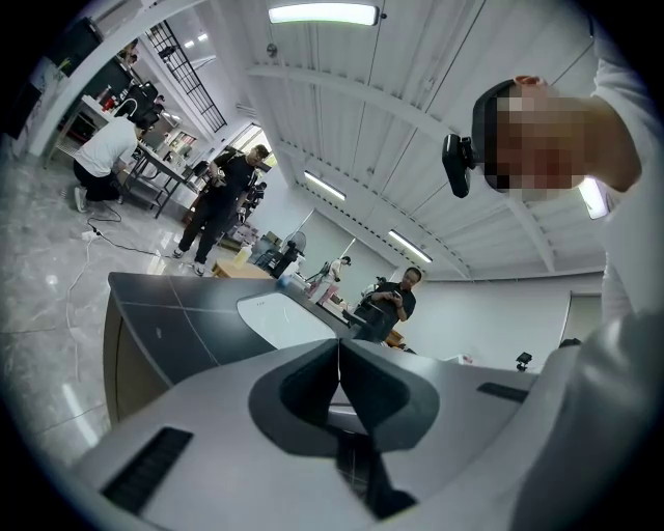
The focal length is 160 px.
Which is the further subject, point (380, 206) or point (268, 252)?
point (268, 252)

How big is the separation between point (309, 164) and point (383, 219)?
2.210m

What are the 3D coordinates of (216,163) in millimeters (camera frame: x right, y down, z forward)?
(-1395, -1174, 1386)

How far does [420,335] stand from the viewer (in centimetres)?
336.9

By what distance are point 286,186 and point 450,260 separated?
5317mm

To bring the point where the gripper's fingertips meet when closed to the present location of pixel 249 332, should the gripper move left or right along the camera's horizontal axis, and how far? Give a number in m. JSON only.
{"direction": "left", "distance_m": 0.169}

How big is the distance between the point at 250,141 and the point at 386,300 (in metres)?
8.548

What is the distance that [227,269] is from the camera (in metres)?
1.254

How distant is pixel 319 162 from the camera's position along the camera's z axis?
317.7 cm

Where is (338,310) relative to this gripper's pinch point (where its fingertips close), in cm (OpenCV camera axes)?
(9.7, 136.7, 442.5)

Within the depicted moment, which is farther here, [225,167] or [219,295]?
[225,167]

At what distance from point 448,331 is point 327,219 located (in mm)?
4411

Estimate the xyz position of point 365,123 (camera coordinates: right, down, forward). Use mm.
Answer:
(430, -1972, 1757)

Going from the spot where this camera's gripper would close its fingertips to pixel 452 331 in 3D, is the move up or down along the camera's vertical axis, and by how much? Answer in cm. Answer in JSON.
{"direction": "down", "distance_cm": 135.3}

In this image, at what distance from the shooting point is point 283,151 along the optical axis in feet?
11.595

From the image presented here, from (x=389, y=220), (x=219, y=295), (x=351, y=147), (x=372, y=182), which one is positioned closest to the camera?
(x=219, y=295)

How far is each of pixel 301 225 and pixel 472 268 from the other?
4.741 meters

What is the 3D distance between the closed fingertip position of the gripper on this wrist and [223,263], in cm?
157.3

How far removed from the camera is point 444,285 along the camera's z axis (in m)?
3.699

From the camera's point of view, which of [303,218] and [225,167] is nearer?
[225,167]

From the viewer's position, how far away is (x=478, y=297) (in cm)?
250.8

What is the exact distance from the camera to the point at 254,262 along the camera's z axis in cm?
401.4

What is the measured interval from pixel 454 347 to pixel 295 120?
5.336m

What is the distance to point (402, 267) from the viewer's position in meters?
4.557

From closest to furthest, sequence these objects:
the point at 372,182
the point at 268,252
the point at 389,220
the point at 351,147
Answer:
the point at 351,147 < the point at 372,182 < the point at 389,220 < the point at 268,252

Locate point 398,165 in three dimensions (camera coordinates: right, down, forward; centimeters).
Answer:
(98.6, -151.7, 209.5)

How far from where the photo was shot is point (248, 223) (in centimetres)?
461.6
